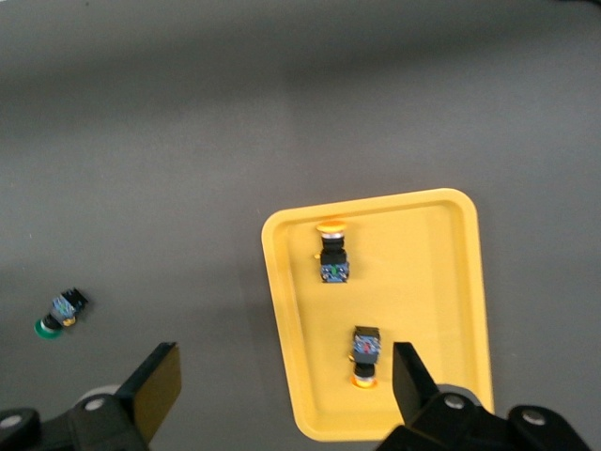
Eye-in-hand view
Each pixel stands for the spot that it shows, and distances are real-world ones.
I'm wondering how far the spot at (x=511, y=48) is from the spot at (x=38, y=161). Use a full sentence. The spot at (x=38, y=161) and the spot at (x=511, y=48) sit about 664mm from each other.
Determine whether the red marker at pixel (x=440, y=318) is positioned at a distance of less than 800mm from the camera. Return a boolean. I'd need a view that shows the red marker, and this one doesn't.
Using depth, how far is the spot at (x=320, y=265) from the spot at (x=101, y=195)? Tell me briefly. The spot at (x=320, y=265) and the spot at (x=101, y=195) are 343mm apart.
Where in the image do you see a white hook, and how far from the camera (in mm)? The camera can't see the white hook from here.
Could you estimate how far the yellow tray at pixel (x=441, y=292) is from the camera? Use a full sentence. From the viewpoint of this photo, the yellow tray at pixel (x=441, y=292) is 479mm away.
